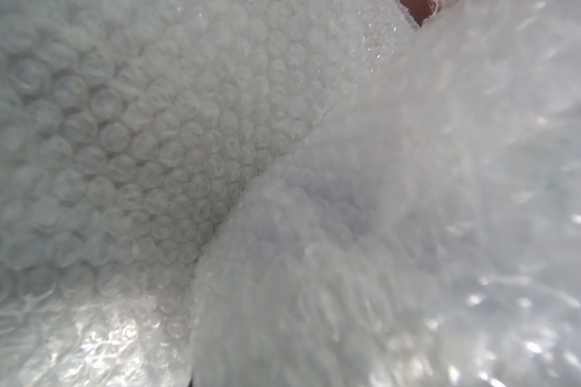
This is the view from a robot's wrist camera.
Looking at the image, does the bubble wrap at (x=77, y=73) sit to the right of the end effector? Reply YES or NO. NO
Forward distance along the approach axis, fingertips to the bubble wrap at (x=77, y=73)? 3.8 cm
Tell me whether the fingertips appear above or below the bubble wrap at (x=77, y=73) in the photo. below
